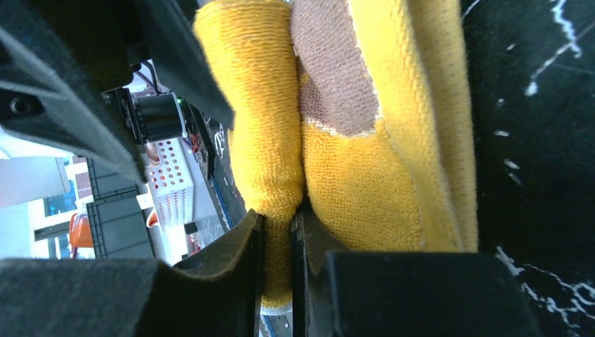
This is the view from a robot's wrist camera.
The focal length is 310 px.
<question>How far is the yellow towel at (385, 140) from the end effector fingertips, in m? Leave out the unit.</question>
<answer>0.075</answer>
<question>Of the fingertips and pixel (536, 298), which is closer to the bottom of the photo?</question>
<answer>pixel (536, 298)</answer>
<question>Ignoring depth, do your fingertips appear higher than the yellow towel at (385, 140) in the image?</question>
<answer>no</answer>
